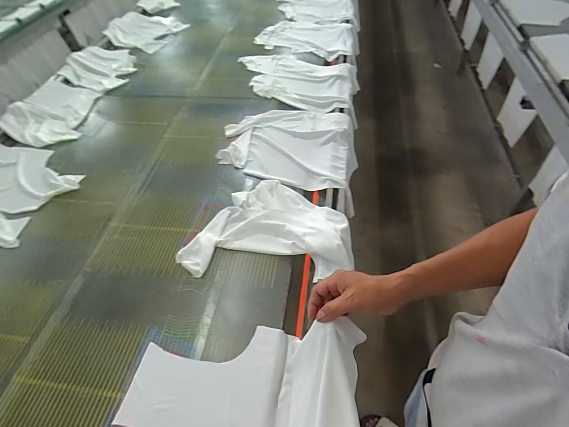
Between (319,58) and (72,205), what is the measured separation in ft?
3.708

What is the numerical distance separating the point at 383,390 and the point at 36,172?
4.910 feet

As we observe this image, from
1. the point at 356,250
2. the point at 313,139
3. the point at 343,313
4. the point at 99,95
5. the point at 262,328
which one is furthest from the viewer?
the point at 356,250

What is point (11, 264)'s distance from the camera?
2.856 feet

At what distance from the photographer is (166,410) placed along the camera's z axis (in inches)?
24.80

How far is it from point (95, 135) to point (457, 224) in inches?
71.37

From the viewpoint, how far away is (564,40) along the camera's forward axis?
1.300m

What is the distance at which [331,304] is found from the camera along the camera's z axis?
18.61 inches

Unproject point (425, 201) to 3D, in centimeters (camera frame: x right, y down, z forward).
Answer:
(84.0, -7.2, 183.7)

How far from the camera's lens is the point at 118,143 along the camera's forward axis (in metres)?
1.157

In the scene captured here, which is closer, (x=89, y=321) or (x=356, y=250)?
(x=89, y=321)

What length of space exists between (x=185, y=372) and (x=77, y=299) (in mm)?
344

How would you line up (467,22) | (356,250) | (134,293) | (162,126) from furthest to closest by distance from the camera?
1. (467,22)
2. (356,250)
3. (162,126)
4. (134,293)

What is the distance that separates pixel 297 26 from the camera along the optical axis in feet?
5.116

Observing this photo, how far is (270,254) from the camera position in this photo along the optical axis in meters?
0.817

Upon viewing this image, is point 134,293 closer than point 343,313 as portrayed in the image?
No

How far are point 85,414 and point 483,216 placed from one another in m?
1.932

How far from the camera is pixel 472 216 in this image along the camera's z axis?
5.807 feet

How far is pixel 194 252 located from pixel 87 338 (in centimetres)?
29.0

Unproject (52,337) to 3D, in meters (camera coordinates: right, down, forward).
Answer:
(-0.520, 0.278, 0.745)

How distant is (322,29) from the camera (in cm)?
155.1

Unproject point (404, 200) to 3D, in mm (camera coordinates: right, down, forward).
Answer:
(709, -78, 1832)

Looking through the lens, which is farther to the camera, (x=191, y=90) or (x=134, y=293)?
(x=191, y=90)
